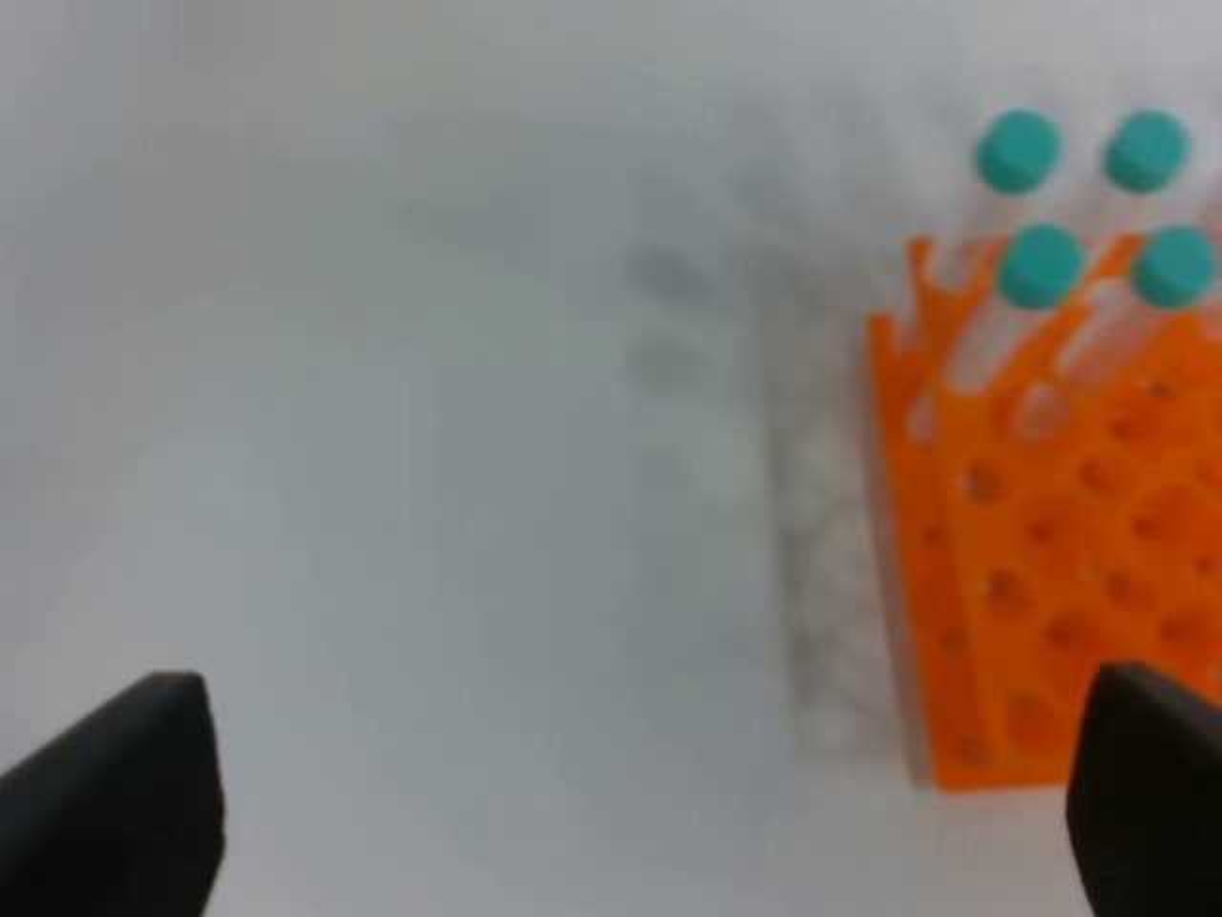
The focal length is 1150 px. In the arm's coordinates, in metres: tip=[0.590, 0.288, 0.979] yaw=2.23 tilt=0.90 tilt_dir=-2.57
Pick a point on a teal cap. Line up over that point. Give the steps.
Teal cap: pixel (1148, 151)
Going straight down, the gripper lands: below the image
Gap right in the image ≈ 0.146 m
Gap up in the image ≈ 0.182 m
Image right, in the arm's axes = (cos(yaw), sin(yaw)) = (cos(2.23), sin(2.23)) = (-0.612, 0.790)
Image up, in the arm's axes = (-sin(yaw), cos(yaw)) = (-0.790, -0.612)
Move = gap right × image right + gap up × image up = 0.146 × (-0.612, 0.790) + 0.182 × (-0.790, -0.612) = (-0.233, 0.004) m
Target = tip + move = (0.590, 0.288) + (-0.233, 0.004) = (0.357, 0.292) m
Distance to move = √((-0.233)² + 0.004²) = 0.233 m
Lined up before the move (within 0.02 m)? 0.233 ≥ 0.02, so no
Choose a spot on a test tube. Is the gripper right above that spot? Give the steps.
Test tube: pixel (1041, 266)
Going straight down, the gripper lands: below the image
Gap right in the image ≈ 0.115 m
Gap up in the image ≈ 0.150 m
Image right, in the arm's axes = (cos(yaw), sin(yaw)) = (cos(2.23), sin(2.23)) = (-0.612, 0.790)
Image up, in the arm's axes = (-sin(yaw), cos(yaw)) = (-0.790, -0.612)
Move = gap right × image right + gap up × image up = 0.115 × (-0.612, 0.790) + 0.150 × (-0.790, -0.612) = (-0.189, -0.001) m
Target = tip + move = (0.590, 0.288) + (-0.189, -0.001) = (0.401, 0.287) m
Distance to move = √((-0.189)² + (-0.001)²) = 0.189 m
Lined up (within 0.02 m)? 0.189 ≥ 0.02, so no
